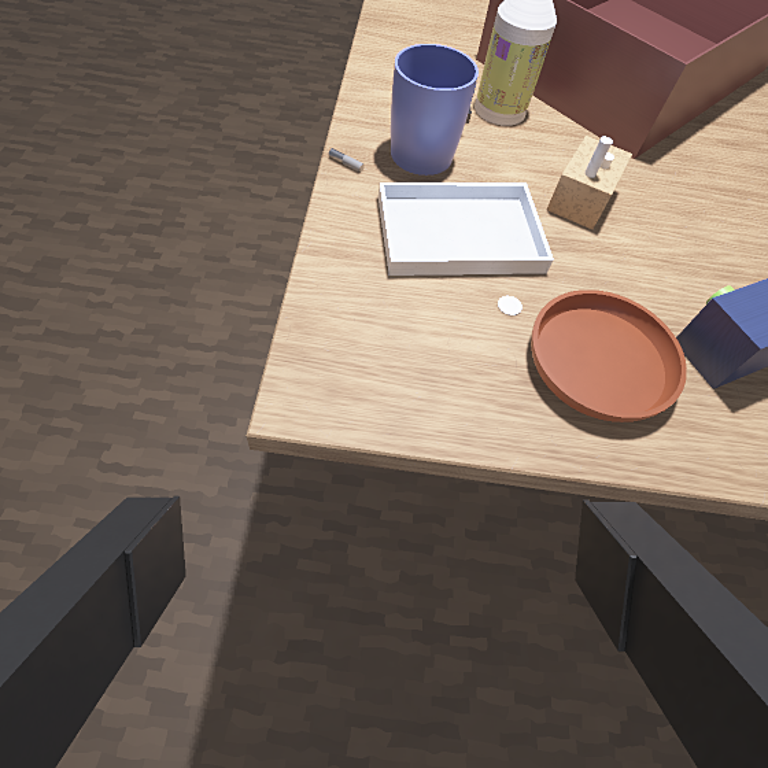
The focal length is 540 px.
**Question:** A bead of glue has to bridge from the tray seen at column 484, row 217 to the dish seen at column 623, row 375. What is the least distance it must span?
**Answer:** 4.5 cm.

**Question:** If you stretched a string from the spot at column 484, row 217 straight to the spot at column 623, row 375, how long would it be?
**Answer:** 23.1 cm.

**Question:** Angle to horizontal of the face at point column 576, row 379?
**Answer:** 0 deg.

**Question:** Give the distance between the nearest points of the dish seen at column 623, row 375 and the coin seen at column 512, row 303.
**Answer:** 2.2 cm.

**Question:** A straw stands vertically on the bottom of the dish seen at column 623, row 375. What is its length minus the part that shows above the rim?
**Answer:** 1.8 cm.

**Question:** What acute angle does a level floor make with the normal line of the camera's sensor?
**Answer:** 58 deg.

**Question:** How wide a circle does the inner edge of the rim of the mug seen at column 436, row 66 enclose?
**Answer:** 8.2 cm.

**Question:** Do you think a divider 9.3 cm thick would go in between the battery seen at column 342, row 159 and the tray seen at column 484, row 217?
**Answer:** No.

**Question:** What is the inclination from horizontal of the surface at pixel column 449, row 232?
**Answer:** 0 deg.

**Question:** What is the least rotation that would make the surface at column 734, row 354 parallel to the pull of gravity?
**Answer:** 0 deg.

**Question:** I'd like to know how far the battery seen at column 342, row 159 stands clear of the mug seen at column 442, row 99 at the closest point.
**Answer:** 3.9 cm.

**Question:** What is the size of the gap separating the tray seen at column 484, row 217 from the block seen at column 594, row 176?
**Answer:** 2.5 cm.

